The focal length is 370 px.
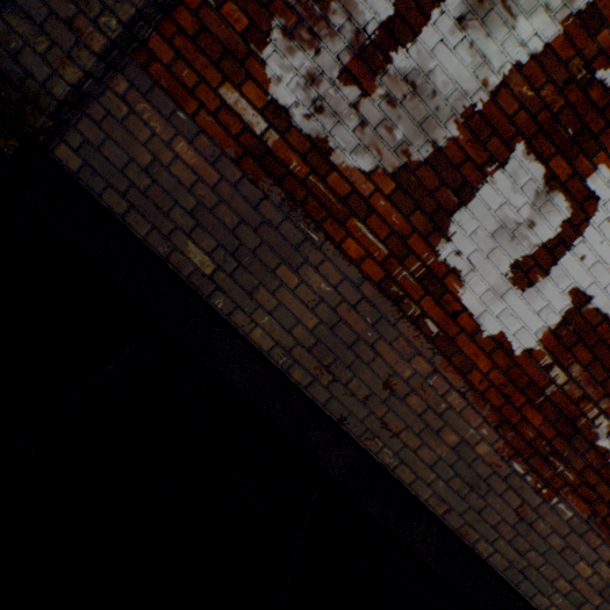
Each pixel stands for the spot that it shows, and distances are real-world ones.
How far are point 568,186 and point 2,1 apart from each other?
2.90 m

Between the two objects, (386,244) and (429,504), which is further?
(429,504)

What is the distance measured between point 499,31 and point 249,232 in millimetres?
1637

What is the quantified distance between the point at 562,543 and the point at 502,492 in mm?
599

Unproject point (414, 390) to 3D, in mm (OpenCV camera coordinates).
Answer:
(659, 514, 2261)

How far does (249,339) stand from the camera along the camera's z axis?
7.14 ft

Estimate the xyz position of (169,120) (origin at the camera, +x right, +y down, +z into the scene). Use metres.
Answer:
(-0.71, -0.96, 1.91)

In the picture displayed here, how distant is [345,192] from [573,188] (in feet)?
4.11

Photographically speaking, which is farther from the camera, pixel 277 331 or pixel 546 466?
pixel 546 466

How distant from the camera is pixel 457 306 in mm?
2149

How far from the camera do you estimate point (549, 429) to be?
7.66 ft

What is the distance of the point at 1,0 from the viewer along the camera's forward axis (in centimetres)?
169

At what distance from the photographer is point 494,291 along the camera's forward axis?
84.0 inches

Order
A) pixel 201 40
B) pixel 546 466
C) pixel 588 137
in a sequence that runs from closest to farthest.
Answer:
1. pixel 201 40
2. pixel 588 137
3. pixel 546 466

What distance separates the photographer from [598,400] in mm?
2295

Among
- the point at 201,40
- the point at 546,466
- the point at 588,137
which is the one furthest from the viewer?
the point at 546,466

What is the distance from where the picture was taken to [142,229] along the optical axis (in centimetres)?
203

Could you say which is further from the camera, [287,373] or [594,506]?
[594,506]

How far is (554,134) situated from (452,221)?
0.69 meters

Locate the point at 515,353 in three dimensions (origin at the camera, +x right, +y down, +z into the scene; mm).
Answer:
(1253, 286, 2219)

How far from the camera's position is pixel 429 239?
2.06m

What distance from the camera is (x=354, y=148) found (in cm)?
195

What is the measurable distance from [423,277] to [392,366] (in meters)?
0.56
